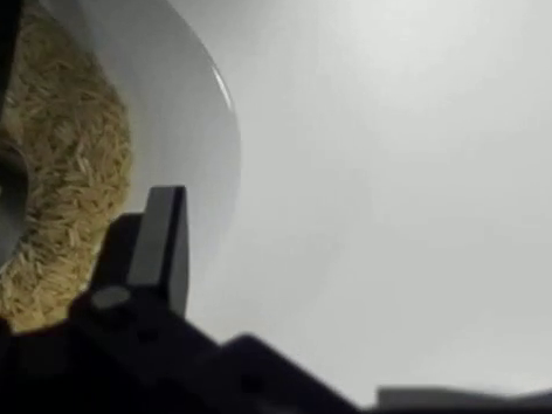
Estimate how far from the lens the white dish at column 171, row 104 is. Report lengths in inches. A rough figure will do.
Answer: I'd estimate 11 inches.
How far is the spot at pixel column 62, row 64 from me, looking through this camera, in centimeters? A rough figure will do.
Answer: Its depth is about 28 centimeters.
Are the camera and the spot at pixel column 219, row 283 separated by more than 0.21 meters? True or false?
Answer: True.
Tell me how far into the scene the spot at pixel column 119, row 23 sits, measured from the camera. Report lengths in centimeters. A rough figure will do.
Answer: Looks like 27 centimeters.
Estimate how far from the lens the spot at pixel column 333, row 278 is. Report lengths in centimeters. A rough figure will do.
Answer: Somewhere near 35 centimeters.
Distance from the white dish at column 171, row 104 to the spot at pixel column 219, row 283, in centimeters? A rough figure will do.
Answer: Close to 8 centimeters.
